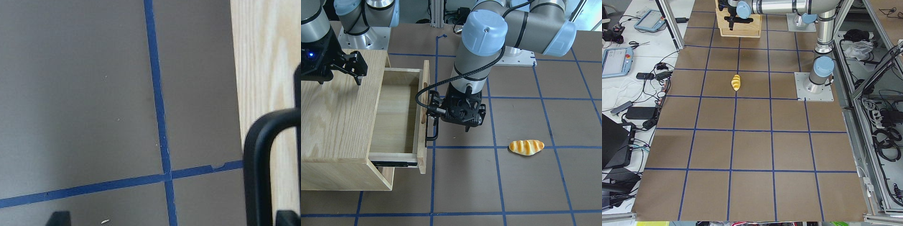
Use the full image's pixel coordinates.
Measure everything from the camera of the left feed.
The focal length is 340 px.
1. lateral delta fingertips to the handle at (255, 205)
right by 3.2 centimetres
